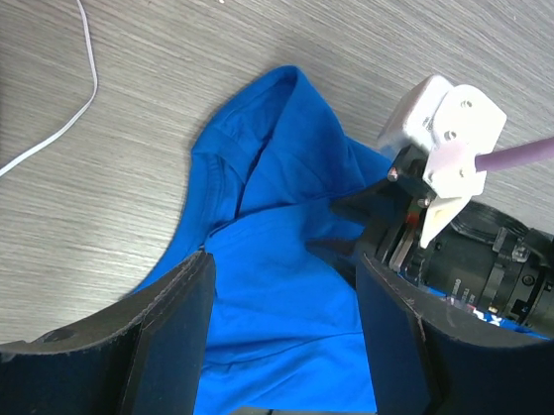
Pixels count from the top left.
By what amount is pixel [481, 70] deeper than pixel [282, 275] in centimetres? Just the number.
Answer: 5.2
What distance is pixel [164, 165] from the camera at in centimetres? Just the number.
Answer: 28.8
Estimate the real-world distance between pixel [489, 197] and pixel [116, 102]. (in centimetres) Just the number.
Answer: 37.7
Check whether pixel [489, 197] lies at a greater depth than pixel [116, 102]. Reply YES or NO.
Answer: YES
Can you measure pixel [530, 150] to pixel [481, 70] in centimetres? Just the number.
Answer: 26.8
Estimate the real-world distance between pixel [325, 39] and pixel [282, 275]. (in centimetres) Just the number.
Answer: 19.7
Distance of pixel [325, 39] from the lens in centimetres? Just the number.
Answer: 31.3
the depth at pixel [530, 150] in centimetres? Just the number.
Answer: 15.6
